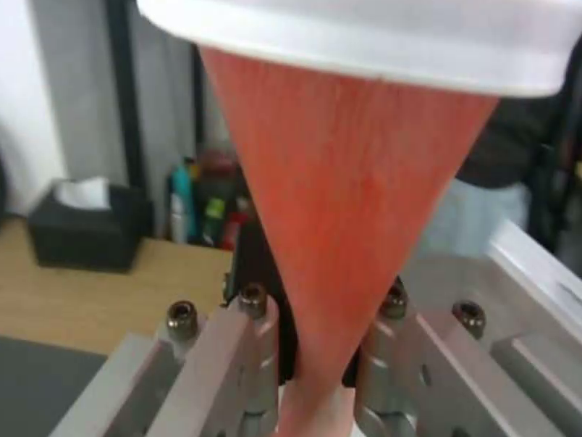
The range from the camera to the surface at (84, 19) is 685 millimetres.
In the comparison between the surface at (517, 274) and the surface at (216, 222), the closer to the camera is the surface at (517, 274).
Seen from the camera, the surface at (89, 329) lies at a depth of 624 millimetres.
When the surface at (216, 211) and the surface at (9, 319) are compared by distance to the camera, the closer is the surface at (9, 319).
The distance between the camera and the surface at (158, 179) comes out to 1035 millimetres.
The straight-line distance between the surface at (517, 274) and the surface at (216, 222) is 982 millimetres.
